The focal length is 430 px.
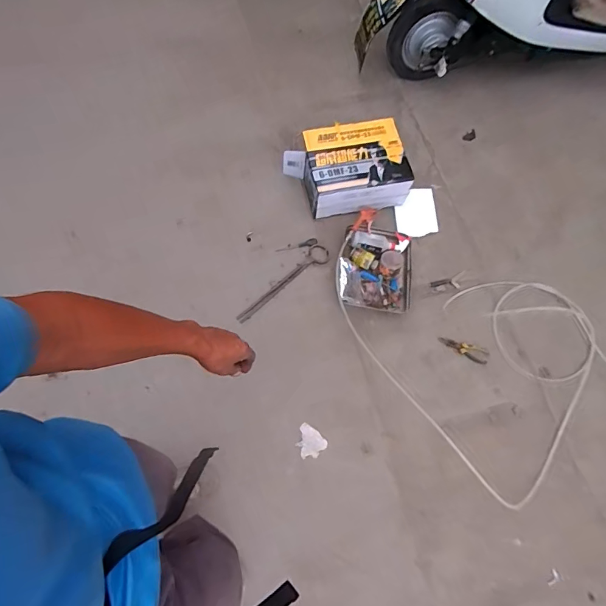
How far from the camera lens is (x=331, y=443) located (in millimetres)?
1463

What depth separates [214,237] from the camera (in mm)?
1677

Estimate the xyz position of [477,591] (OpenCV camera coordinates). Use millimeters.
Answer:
(530, 881, 1370)

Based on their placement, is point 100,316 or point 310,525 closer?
point 100,316

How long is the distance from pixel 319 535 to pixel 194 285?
0.95 meters

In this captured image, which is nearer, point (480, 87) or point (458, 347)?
point (458, 347)

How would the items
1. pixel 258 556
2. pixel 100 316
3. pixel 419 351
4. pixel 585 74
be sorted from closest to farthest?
pixel 100 316 < pixel 258 556 < pixel 419 351 < pixel 585 74

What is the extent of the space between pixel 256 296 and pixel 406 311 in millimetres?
576

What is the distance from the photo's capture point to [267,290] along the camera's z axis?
1625mm

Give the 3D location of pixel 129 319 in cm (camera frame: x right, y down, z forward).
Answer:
(-21.2, 2.0, 51.2)

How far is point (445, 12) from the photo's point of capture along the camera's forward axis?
1.75m

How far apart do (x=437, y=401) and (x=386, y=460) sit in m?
0.29

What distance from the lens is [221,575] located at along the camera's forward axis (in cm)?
78.3

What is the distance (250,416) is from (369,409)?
0.41 metres

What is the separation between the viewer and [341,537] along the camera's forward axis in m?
1.37

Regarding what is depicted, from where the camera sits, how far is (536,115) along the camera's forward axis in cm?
198.5

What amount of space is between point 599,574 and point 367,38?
2.14 m

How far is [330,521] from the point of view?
138.4 centimetres

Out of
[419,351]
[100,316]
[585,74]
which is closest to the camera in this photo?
[100,316]

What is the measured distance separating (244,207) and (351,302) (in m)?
0.59

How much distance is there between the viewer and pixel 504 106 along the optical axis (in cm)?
197.7

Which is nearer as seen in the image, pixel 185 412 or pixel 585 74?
pixel 185 412

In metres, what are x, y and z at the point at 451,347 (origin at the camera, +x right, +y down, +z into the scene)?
(0.553, 0.165, 1.628)
